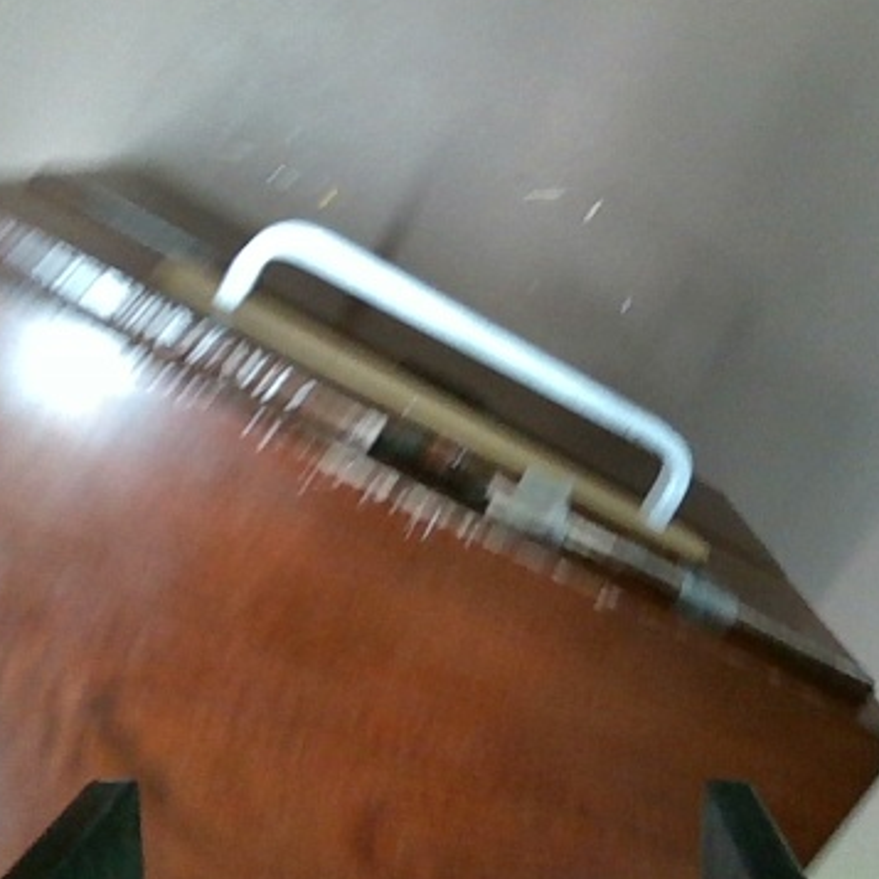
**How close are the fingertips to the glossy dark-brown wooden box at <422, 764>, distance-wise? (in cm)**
around 13.0 centimetres

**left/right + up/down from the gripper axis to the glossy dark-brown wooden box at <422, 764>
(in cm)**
left by 0.8 centimetres / down by 4.6 centimetres

